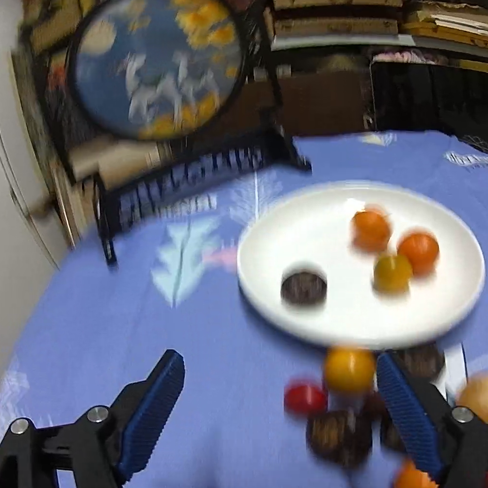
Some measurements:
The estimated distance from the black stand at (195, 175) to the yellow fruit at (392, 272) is 38.1 centimetres.
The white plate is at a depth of 25.9 centimetres.
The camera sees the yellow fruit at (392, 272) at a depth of 25.0 centimetres.
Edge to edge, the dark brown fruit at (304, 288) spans 4.0 centimetres.
